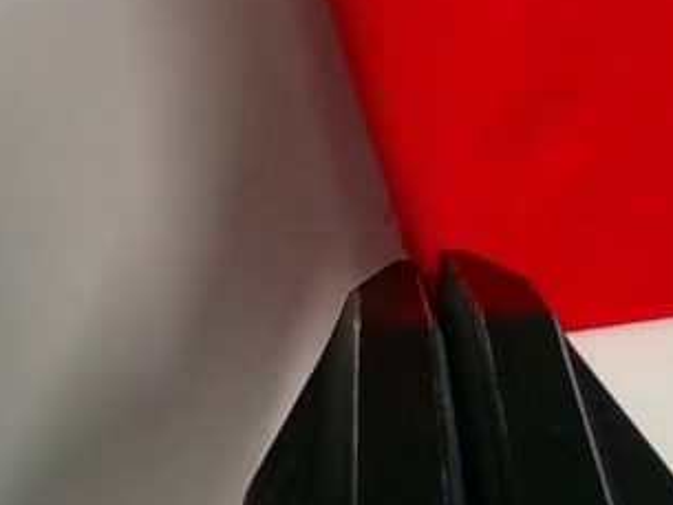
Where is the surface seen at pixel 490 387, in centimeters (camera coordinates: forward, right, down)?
(6.8, 1.2, 1.0)

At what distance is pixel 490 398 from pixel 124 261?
0.047m

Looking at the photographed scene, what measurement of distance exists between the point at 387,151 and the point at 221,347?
0.031m

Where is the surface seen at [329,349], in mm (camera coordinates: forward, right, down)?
(76, 0, 8)

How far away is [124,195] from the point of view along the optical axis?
99mm

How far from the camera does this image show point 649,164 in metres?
0.128

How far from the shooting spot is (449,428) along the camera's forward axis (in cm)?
6.8

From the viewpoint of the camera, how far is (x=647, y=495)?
63 millimetres

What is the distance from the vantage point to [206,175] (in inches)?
4.07

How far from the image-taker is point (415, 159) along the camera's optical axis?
0.105 meters

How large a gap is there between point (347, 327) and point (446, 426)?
0.046 ft

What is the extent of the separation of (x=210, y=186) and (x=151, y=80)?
0.015 meters

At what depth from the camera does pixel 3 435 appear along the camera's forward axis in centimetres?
8.8

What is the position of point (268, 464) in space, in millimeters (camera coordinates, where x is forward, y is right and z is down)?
(68, -5, 16)

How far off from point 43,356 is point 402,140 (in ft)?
0.156

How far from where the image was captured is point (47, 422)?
9.0cm

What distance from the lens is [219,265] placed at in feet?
0.333
